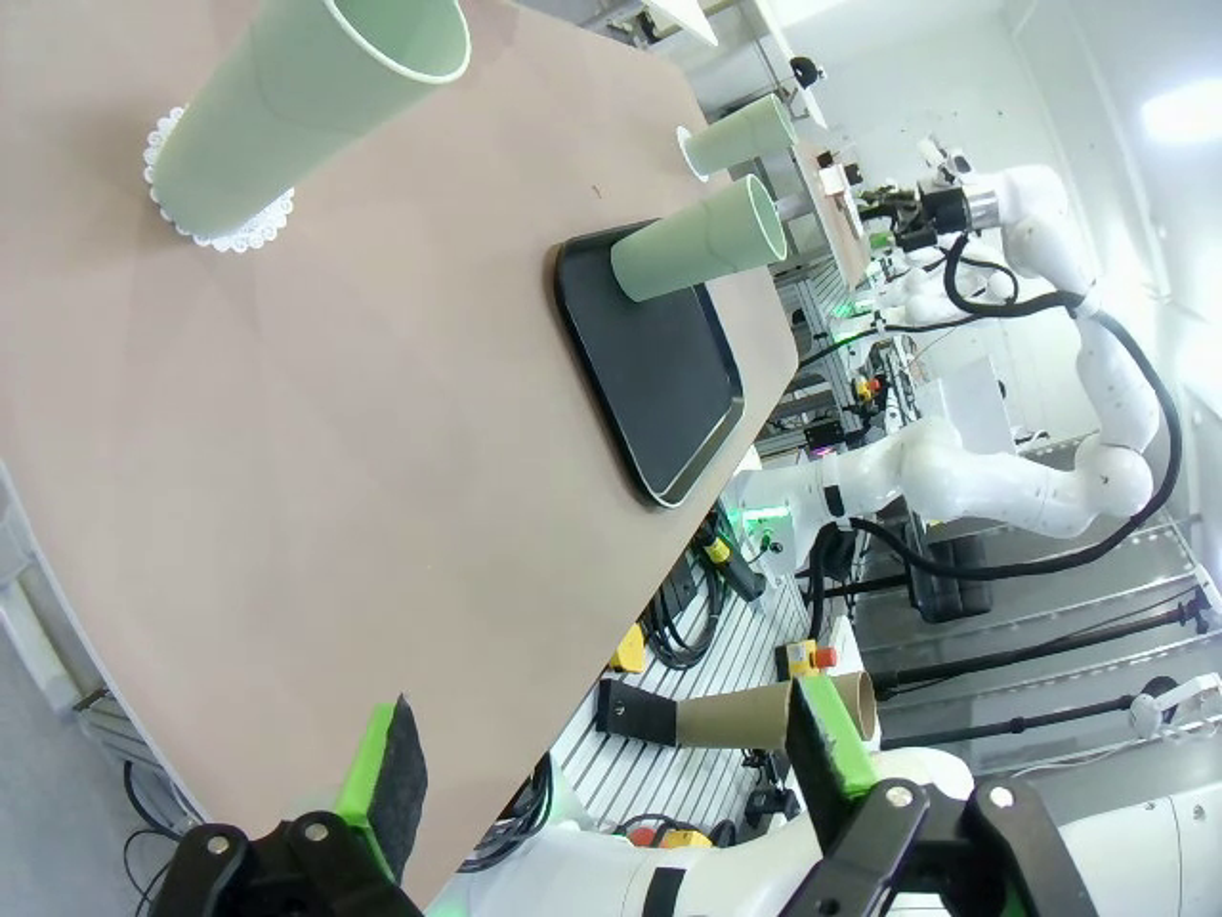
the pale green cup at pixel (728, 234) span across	67 mm
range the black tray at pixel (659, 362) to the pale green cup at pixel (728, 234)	168 mm
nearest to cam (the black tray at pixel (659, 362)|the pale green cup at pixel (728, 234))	The pale green cup
